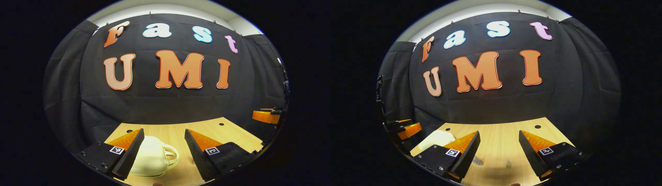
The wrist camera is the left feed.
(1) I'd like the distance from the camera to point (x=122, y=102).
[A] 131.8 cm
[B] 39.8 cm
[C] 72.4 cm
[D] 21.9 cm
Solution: [C]
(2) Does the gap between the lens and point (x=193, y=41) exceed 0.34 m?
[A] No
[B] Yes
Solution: [B]
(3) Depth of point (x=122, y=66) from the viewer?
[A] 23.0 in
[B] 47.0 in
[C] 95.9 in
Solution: [A]
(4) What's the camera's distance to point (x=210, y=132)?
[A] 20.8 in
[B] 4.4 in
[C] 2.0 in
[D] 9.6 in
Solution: [A]
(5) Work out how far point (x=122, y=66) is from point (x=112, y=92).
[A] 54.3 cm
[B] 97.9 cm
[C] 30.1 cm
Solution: [C]
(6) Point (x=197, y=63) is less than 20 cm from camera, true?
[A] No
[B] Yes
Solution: [A]
